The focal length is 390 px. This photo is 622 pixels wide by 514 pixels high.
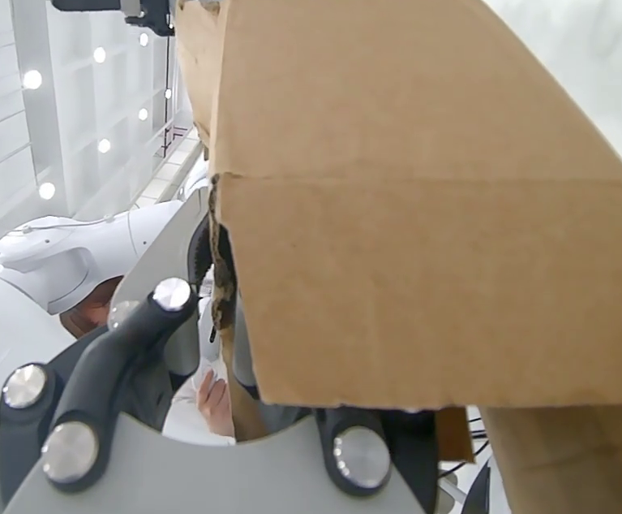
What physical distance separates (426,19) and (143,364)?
10.1 cm

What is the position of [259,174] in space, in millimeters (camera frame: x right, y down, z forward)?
(-8, -14, 64)

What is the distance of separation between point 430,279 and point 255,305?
0.088ft

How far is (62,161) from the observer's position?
404.5cm

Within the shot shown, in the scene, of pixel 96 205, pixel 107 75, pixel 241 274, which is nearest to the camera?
pixel 241 274

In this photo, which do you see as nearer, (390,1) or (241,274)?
(241,274)

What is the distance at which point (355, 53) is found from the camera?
8.0 cm

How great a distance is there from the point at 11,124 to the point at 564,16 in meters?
4.77

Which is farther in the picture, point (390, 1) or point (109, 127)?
point (109, 127)

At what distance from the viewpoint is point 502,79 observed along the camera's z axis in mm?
80

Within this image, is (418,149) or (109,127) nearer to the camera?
(418,149)

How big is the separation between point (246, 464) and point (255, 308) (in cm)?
2.3

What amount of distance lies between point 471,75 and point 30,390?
0.10 metres

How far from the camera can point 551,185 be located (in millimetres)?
69

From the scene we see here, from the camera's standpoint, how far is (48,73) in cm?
353.2

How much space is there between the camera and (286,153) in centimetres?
6.7

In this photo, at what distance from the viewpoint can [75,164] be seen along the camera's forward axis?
4363mm

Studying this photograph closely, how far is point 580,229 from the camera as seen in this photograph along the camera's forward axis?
6.8 cm

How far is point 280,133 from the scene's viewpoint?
0.07 m

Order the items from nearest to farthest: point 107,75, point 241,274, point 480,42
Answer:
point 241,274 → point 480,42 → point 107,75

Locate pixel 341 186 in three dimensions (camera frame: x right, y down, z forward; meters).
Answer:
(0.005, -0.012, 0.065)

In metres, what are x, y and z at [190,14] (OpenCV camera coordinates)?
(-0.037, -0.078, 0.109)
